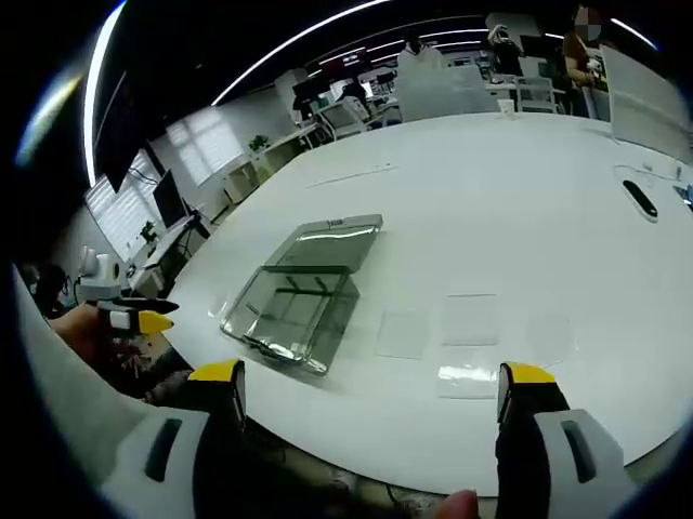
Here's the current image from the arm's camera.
point column 465, row 128 minus point column 429, row 431 depth:
50.2 cm
camera depth of point column 224, row 236:
67.8 cm
camera range to point column 415, row 378:
18.0 cm
depth reading for point column 421, row 375:
18.0 cm
